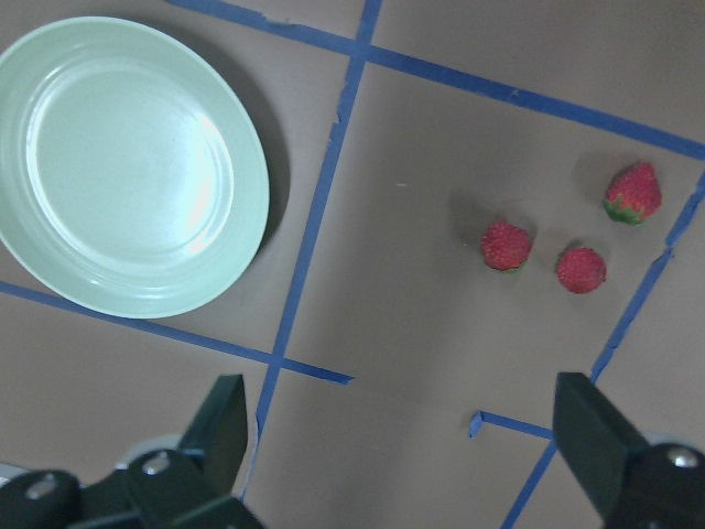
Input: how much to nudge the hand left or right for the strawberry near (632, 197)
A. 15.2 cm to the left
B. 15.2 cm to the right
Output: B. 15.2 cm to the right
Input: How much approach distance remains between the fingertips and the strawberry near (632, 197)?
A. 35.2 cm
B. 17.3 cm
Output: B. 17.3 cm
